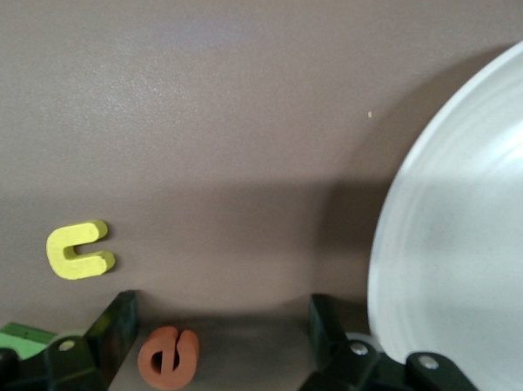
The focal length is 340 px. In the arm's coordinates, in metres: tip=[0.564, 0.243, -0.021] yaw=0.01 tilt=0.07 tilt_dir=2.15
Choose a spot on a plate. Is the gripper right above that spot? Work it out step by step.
Plate: pixel (446, 273)
Going straight down, the gripper lands at: (224, 306)
Offset right in the image ≈ 0.094 m
Offset up in the image ≈ 0.023 m
Image right, in the arm's axes = (cos(yaw), sin(yaw)) = (cos(0.01), sin(0.01)) = (1.000, 0.010)
Image up, in the arm's axes = (-sin(yaw), cos(yaw)) = (-0.010, 1.000)
Move = offset right × image right + offset up × image up = 0.094 × (1.000, 0.010) + 0.023 × (-0.010, 1.000) = (0.094, 0.024) m
New position = tip + move = (0.564, 0.243) + (0.094, 0.024) = (0.658, 0.267) m
Length of the move = √(0.094² + 0.024²) = 0.097 m
Lined up (within 0.02 m)? 0.097 ≥ 0.02, so no
